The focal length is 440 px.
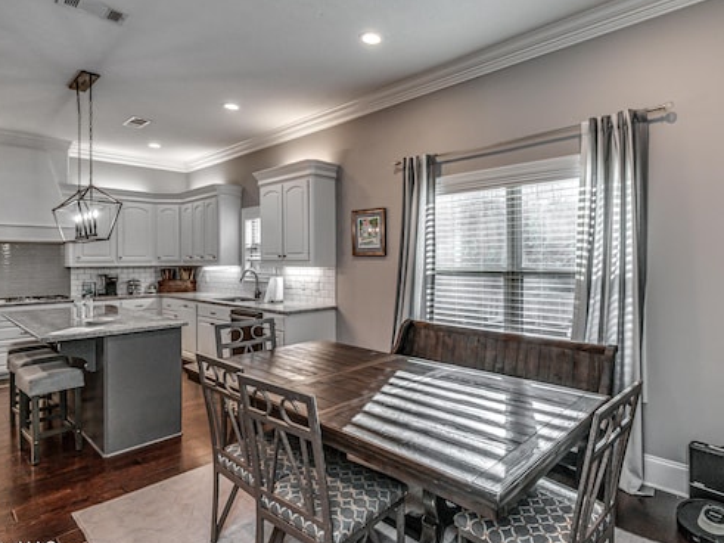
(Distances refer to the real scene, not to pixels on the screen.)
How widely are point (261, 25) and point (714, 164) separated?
2.91 m

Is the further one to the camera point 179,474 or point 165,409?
point 165,409

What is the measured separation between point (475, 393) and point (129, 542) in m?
1.85

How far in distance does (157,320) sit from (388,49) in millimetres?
2798

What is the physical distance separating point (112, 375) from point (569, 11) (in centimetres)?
395

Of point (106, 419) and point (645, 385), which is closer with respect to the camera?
point (645, 385)

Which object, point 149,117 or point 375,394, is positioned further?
point 149,117

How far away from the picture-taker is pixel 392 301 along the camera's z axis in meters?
4.10

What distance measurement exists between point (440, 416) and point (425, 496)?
0.31 metres

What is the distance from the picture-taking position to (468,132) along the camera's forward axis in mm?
3475

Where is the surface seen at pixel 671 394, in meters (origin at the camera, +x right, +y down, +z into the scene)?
(1.83, 0.73, 2.42)

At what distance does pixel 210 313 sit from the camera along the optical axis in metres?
5.54

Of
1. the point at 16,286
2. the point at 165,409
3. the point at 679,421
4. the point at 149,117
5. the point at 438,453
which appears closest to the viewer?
the point at 438,453

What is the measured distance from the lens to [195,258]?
6593 millimetres

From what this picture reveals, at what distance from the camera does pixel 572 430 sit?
1515 millimetres

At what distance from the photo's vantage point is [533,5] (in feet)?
8.66

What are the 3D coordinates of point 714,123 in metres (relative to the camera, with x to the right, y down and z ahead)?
(1.95, -0.82, 2.25)

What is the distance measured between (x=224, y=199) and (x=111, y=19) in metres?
3.19

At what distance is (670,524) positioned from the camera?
2.12m

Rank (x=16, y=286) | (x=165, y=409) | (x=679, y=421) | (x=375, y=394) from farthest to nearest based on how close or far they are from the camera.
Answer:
(x=16, y=286), (x=165, y=409), (x=679, y=421), (x=375, y=394)

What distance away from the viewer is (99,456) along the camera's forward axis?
3330 mm

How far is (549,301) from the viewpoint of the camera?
2.95 m

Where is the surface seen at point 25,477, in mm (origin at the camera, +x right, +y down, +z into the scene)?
(-2133, 1321, 3052)
